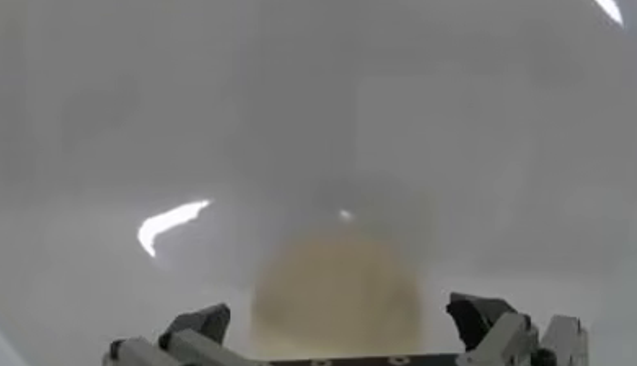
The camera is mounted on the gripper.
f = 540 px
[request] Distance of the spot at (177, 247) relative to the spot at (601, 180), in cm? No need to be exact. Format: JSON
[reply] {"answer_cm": 20}
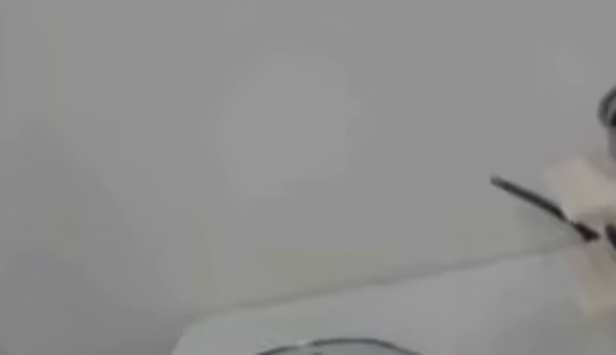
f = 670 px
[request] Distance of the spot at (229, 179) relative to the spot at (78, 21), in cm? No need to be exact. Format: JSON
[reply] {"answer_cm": 19}
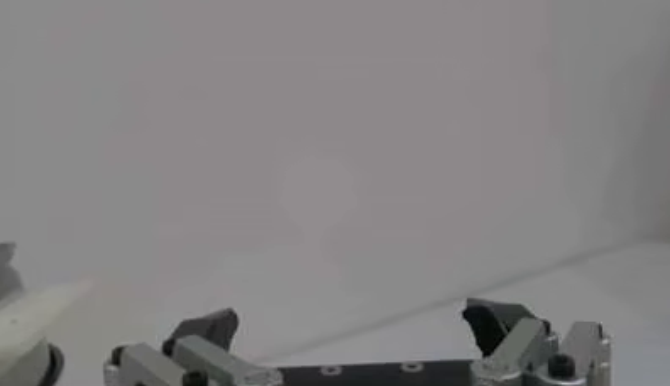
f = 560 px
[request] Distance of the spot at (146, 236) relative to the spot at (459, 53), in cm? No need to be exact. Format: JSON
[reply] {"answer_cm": 37}
